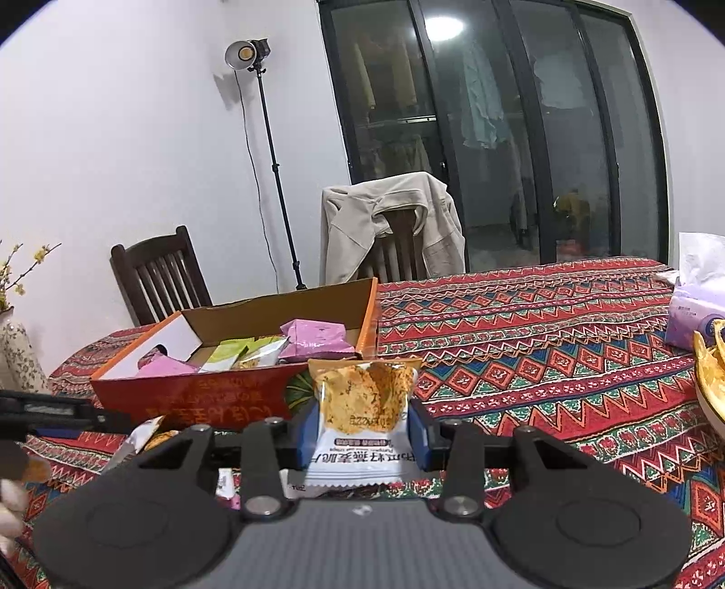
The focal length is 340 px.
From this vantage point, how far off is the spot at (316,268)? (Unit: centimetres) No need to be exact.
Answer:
Close to 188 centimetres.
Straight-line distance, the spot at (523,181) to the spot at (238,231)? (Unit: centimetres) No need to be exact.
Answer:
Close to 175 centimetres.
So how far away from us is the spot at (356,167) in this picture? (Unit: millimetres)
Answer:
I'd estimate 1833 millimetres.
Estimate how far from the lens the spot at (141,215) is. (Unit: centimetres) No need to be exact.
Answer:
I'd say 91 centimetres.
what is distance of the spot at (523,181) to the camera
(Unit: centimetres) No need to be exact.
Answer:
Close to 186 centimetres.
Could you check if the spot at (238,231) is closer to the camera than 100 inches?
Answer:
yep
